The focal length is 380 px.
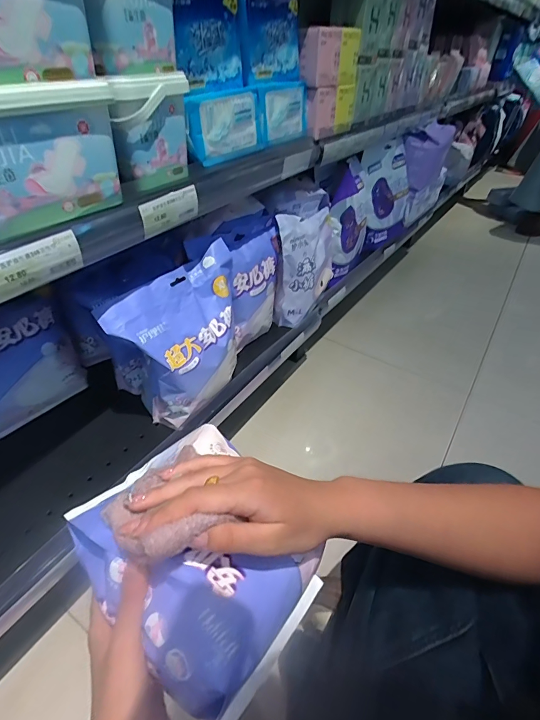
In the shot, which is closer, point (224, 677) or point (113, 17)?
point (224, 677)

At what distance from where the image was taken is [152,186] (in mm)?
450

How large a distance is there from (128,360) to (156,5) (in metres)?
0.435

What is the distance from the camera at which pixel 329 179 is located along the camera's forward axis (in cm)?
89.8

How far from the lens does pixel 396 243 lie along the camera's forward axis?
1.202 meters

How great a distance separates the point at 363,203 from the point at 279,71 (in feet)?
1.488

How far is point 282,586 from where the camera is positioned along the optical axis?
0.961 feet

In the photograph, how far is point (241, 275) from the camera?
0.654 meters

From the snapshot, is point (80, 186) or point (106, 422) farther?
point (106, 422)

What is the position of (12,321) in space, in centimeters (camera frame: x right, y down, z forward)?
(-35.8, -5.4, 53.2)

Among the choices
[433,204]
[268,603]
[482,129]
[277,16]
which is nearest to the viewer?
[268,603]

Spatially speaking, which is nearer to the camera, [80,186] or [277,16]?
[80,186]

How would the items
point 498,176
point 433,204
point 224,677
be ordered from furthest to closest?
1. point 498,176
2. point 433,204
3. point 224,677

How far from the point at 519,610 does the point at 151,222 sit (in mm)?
535

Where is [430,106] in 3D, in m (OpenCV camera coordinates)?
(0.473, -0.749, 1.129)

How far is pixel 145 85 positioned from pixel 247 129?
21.2cm

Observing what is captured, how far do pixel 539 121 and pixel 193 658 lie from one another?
1.873 meters

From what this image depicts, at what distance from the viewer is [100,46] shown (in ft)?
1.212

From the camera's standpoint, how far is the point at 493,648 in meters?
0.351

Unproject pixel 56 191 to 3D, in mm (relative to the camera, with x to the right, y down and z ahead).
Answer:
(-197, -156, 353)

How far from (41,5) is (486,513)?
1.726 feet

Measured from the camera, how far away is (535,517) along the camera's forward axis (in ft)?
1.014

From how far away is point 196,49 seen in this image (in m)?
0.480
